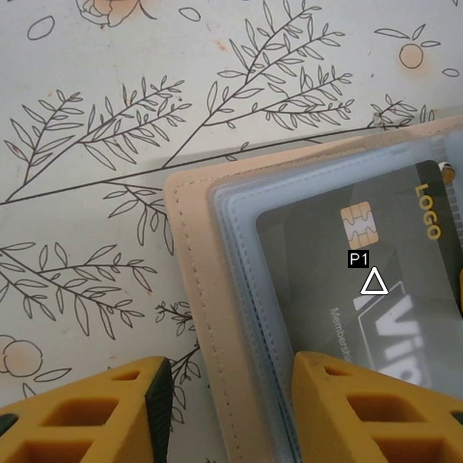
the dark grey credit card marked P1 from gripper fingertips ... 4.3 centimeters
